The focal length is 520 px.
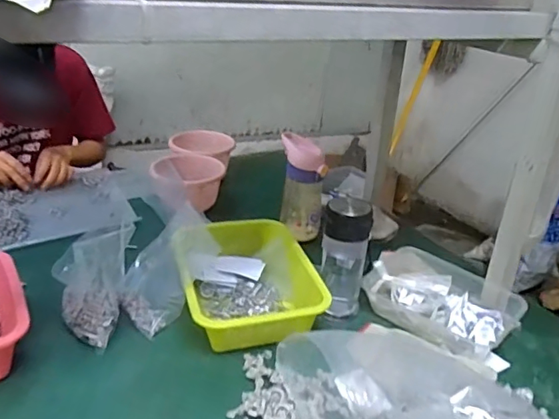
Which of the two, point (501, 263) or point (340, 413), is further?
point (501, 263)

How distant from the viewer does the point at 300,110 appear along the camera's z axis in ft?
8.09

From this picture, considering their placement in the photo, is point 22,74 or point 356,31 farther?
point 22,74

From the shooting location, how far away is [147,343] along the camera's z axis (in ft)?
2.38

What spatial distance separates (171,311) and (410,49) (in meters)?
2.28

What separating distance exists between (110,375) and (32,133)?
30.03 inches

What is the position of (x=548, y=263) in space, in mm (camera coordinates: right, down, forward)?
(1115, 225, 2120)

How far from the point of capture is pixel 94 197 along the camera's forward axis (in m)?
1.10

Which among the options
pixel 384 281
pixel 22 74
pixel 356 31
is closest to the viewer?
pixel 356 31

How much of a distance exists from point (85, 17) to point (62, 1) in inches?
0.74

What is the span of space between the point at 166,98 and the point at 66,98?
875 millimetres

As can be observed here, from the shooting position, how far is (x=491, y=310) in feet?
2.56

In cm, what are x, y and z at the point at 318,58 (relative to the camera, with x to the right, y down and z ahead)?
(18.0, -69.9, 240.5)

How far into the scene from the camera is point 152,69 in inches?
80.13

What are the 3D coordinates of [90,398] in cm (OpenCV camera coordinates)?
(-22.6, 22.7, 63.3)

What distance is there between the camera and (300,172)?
950 mm

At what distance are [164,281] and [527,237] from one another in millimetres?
551

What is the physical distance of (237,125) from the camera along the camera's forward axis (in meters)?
2.32

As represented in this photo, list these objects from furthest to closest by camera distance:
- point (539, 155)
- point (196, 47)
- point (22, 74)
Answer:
1. point (196, 47)
2. point (22, 74)
3. point (539, 155)

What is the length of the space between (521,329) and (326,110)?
185.2cm

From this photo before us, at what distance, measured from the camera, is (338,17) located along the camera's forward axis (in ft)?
1.66

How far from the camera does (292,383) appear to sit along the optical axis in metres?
0.66

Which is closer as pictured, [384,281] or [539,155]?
[539,155]
